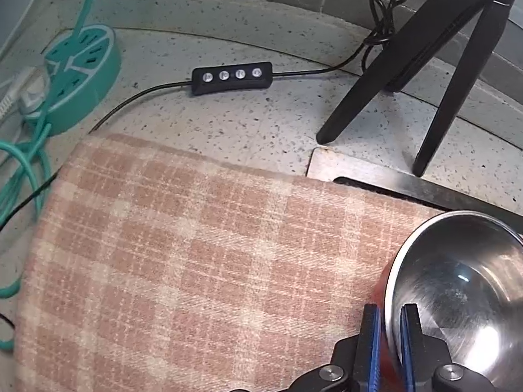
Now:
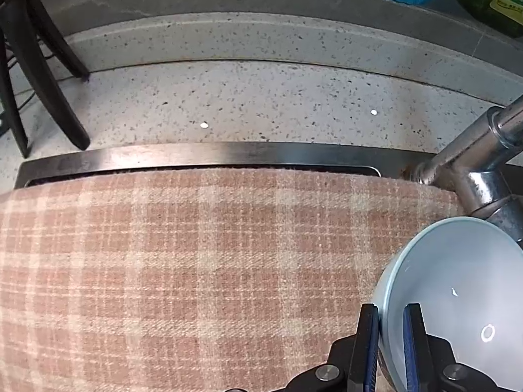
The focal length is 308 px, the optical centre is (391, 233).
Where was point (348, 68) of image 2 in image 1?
out of view
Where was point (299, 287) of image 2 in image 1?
out of view
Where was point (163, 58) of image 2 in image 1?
[475, 120]
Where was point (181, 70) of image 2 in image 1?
[486, 139]
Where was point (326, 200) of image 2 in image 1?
out of view
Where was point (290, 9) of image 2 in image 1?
out of view
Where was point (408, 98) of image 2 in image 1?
out of view
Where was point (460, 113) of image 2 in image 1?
out of view
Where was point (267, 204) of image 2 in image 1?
out of view
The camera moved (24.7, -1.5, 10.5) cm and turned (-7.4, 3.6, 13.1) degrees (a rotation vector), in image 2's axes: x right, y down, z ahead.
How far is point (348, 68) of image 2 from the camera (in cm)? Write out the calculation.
Match in image 1: out of view, so can't triangulate
Depth by eye ≈ 27.2 cm
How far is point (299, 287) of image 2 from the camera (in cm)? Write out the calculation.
Match in image 1: out of view, so can't triangulate
Depth by eye ≈ 17.1 cm
